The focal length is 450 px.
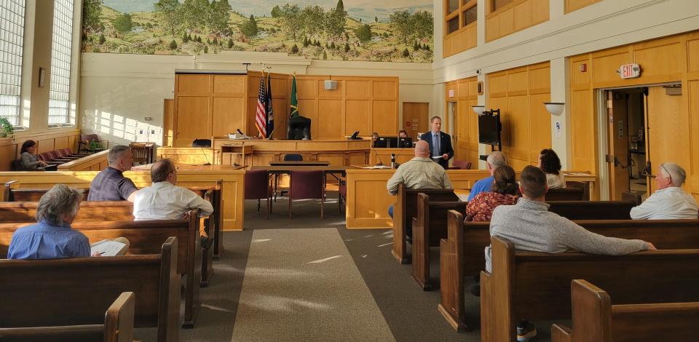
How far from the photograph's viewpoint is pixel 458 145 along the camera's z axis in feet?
41.3

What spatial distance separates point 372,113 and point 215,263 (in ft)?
30.7

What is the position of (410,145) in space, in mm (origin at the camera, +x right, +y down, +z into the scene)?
(1433, -592, 10617)

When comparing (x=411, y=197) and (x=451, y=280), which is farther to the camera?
(x=411, y=197)

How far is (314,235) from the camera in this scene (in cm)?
603

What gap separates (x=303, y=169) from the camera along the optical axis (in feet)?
24.2

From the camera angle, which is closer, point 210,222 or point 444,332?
point 444,332

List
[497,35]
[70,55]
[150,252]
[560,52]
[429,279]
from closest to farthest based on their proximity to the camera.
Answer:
[150,252]
[429,279]
[560,52]
[497,35]
[70,55]

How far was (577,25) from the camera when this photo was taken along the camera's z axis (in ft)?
22.9

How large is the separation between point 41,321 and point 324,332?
1.68 metres

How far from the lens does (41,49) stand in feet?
32.1

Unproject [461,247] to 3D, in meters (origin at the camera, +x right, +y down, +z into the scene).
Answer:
(0.79, 0.53, 3.15)

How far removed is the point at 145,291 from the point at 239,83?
1057 centimetres

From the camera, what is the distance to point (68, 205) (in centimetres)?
227

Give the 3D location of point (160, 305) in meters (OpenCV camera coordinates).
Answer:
(-0.91, 0.65, 2.18)

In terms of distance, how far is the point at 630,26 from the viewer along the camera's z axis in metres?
5.95

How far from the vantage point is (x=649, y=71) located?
19.2 feet

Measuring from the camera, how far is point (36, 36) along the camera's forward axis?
9508 millimetres

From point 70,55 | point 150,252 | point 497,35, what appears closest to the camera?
point 150,252

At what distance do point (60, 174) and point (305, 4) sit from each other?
34.0ft

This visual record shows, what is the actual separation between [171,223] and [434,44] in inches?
489

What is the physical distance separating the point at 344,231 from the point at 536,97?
15.7 ft

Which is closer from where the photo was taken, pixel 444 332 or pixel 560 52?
pixel 444 332
